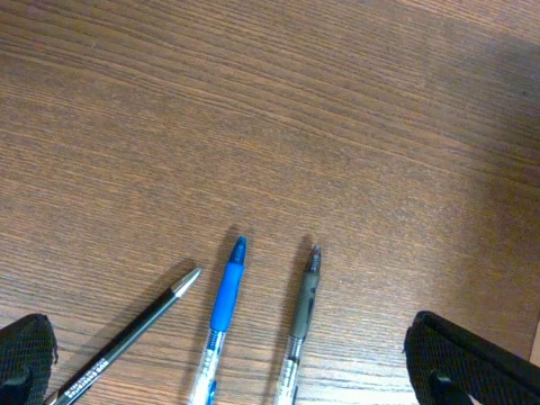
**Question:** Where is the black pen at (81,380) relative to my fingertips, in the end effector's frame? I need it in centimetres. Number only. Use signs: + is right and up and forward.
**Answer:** (-8.8, -11.0, 7.0)

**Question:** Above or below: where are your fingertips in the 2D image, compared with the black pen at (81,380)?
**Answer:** above

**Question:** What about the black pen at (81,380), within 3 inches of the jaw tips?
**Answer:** no

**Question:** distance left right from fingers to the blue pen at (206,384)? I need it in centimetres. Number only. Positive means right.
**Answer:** -1.7

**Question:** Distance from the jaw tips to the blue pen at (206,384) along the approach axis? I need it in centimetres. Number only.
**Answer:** 7.7

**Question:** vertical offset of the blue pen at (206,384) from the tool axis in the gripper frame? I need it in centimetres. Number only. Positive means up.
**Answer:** -12.1

